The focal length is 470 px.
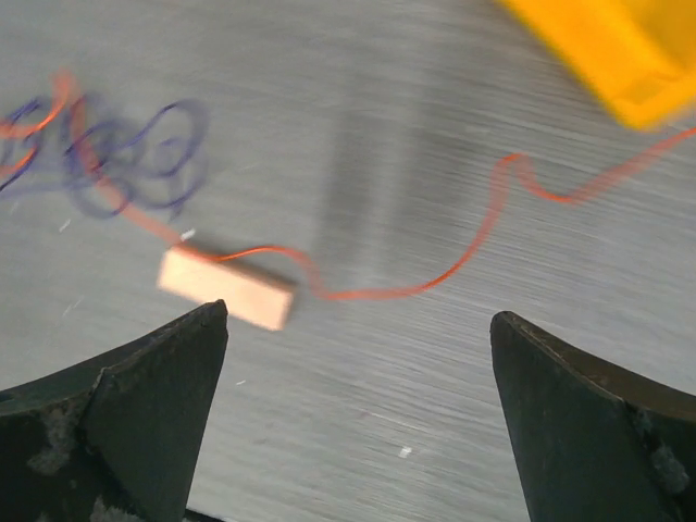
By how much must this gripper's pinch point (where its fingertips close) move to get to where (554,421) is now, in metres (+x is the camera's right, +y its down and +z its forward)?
(0.041, 0.017, -0.052)

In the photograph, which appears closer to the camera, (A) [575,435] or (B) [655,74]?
(A) [575,435]

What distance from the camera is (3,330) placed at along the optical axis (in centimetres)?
32.0

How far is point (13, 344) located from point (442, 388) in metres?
0.284

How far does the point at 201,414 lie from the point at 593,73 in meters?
0.201

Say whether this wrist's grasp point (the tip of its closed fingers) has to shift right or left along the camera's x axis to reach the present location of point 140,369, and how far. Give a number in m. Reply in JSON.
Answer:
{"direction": "left", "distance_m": 0.044}

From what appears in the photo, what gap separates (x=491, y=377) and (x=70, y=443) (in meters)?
0.237

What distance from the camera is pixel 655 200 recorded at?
232 mm

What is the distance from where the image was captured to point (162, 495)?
106mm

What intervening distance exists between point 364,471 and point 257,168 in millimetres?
199

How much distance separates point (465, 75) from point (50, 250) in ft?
0.882

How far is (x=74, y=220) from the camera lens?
0.958 feet

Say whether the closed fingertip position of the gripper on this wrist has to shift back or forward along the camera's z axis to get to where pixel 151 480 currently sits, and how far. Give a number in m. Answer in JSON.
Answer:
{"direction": "back", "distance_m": 0.050}

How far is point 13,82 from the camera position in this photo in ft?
0.912

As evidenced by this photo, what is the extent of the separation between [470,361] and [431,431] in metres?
0.052

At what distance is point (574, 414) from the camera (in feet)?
0.290

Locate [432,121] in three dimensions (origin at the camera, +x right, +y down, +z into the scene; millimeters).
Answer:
(44, -73, 243)

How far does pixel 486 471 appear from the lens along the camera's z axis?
0.930 feet

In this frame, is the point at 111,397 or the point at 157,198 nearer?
the point at 111,397

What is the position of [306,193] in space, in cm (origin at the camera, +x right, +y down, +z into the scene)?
(-2.3, -3.8, 26.3)

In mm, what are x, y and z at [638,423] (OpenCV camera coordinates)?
(43, 24, 68)

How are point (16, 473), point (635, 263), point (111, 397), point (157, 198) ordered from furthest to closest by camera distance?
point (157, 198)
point (635, 263)
point (111, 397)
point (16, 473)

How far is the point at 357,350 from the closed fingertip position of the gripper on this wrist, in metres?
0.135

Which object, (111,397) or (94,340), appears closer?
(111,397)

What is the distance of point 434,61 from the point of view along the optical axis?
23.6 cm

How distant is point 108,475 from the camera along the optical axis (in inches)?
3.28

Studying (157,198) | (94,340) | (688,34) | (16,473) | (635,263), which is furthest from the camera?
(94,340)
